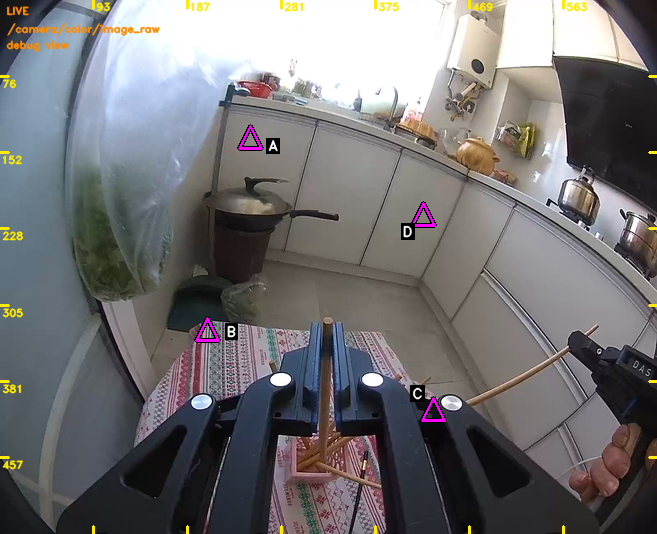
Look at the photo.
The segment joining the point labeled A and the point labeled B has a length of 82.2 centimeters.
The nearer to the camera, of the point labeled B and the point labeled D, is the point labeled B.
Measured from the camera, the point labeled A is 94.5 centimeters away.
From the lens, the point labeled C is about 6.8 centimeters away.
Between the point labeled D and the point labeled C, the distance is 129.0 centimeters.
